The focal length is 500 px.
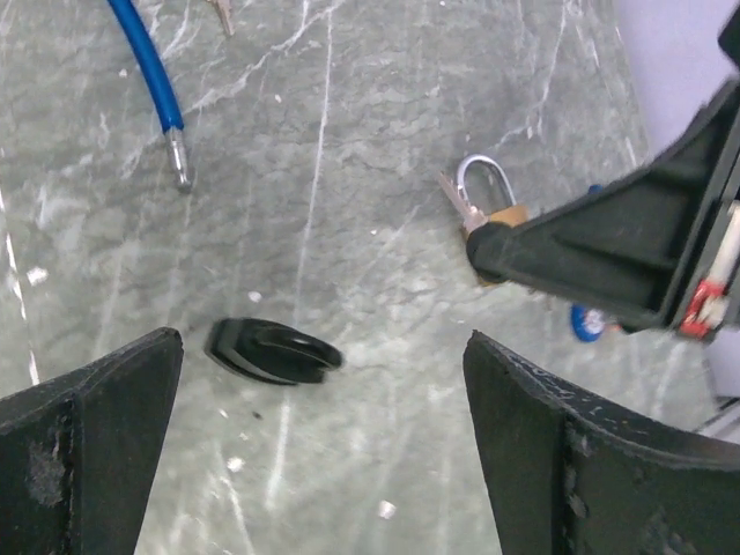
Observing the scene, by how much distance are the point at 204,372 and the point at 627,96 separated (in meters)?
0.530

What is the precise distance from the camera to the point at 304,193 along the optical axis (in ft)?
1.055

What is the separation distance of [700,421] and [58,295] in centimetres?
59.6

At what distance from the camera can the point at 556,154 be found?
0.471 m

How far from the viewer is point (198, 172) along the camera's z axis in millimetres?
286

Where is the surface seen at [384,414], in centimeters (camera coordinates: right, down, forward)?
(0.9, 9.0, 32.9)

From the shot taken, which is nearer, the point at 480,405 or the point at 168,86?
the point at 480,405

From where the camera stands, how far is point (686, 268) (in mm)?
194

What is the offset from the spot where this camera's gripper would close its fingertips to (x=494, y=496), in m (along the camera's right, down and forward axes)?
(0.044, 0.034, -0.029)

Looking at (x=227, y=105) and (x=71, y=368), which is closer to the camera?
(x=71, y=368)

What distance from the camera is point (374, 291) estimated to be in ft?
1.111

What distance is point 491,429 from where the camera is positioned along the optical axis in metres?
0.122

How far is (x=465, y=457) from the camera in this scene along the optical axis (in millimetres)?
359

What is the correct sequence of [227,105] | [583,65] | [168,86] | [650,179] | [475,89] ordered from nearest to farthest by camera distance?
[650,179] < [168,86] < [227,105] < [475,89] < [583,65]

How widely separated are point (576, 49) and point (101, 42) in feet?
1.471

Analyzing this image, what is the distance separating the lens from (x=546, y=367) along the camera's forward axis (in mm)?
419

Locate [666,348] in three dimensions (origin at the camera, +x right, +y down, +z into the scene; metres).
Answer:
(0.300, 0.072, 0.520)

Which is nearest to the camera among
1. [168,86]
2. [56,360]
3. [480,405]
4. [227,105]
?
[480,405]

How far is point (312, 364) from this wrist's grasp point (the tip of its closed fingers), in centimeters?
11.0

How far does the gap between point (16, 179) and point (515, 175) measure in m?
0.361

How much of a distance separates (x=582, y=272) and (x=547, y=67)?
339 millimetres

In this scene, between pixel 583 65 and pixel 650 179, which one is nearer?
pixel 650 179

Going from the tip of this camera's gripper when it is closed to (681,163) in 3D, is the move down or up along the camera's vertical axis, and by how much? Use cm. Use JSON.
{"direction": "up", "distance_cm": 6.3}

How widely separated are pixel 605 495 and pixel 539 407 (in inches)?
0.93

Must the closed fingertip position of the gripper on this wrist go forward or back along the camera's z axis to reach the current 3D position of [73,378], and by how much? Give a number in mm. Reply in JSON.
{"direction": "back", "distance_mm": 50}

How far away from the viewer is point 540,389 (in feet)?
0.327

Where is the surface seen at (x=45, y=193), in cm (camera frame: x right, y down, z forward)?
(-16.4, -4.2, 24.2)
